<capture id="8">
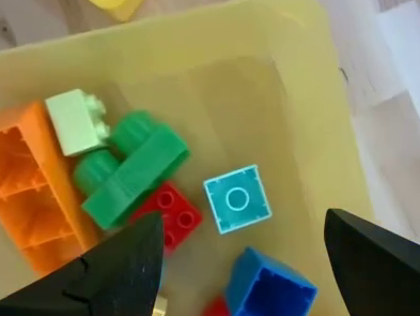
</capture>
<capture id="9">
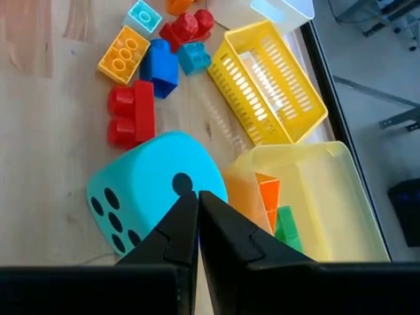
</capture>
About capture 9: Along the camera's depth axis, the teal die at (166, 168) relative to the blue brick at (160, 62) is closer.
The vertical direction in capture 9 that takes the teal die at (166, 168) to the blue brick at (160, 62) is up.
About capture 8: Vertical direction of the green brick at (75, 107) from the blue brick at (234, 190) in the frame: up
